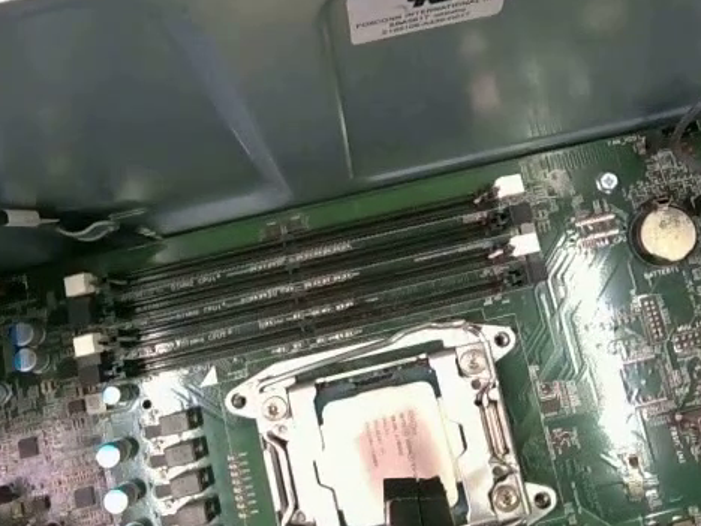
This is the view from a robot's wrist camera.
Using depth, how far is the green motherboard seen at (623, 337) from the spot at (134, 134)?

Approx. 17.0cm

Q: distance between the spot at (430, 131) and the cpu seen at (387, 432)?

Approx. 9.8cm

So how far away from us is the spot at (134, 134) in this picture?

Approx. 14.1cm

How far is the green motherboard seen at (623, 337) from me, looking through this camera?

Approx. 20.5cm

Along the viewing direction, how far away is the spot at (397, 204)?

Approx. 21.4cm

From the spot at (569, 288), how far is the spot at (69, 429)?

Approx. 18.3cm

For this image, is the cpu seen at (387, 432) less than 30cm away from the camera? Return a boolean.

True

